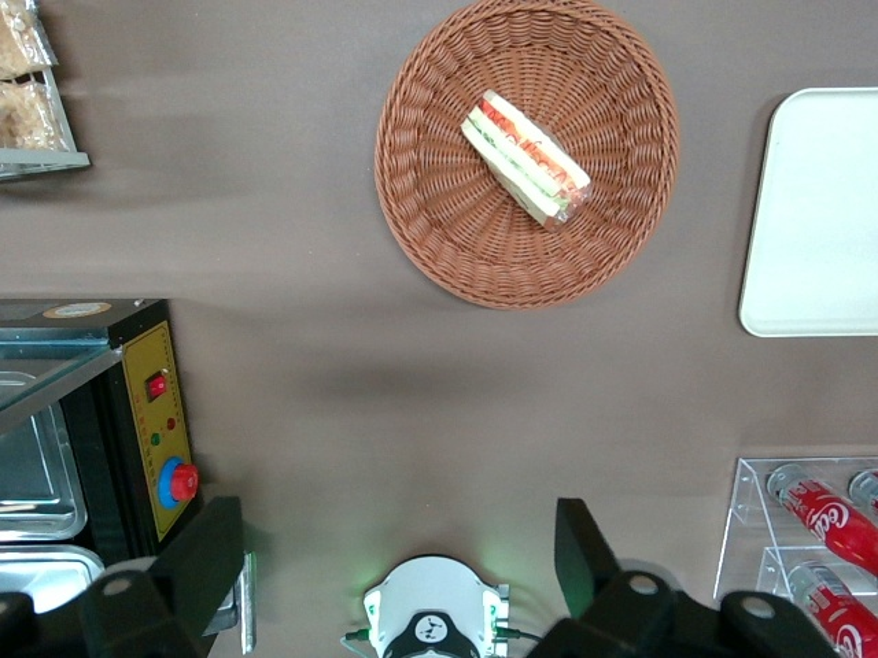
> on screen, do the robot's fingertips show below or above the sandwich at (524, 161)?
below
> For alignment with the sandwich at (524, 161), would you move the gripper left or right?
right
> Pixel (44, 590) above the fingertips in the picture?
no
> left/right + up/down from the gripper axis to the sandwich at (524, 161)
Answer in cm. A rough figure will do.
9 to the right, then 15 up
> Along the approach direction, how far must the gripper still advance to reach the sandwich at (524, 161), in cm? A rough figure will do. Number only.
34
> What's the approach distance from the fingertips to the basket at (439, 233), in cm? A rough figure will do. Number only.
43
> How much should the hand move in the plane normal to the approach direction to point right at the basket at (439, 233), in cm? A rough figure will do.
1 to the right, then 9 up
